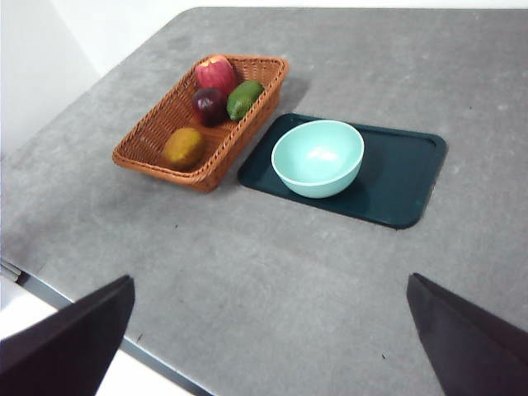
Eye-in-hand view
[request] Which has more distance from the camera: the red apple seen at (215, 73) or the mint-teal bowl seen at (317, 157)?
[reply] the red apple
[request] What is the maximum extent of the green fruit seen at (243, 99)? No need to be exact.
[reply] approximately 7 centimetres
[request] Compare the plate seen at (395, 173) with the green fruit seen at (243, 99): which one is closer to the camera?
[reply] the plate
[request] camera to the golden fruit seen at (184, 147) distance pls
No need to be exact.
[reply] approximately 55 centimetres
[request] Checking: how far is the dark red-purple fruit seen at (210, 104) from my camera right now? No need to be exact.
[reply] approximately 61 centimetres
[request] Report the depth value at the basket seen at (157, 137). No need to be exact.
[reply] approximately 63 centimetres
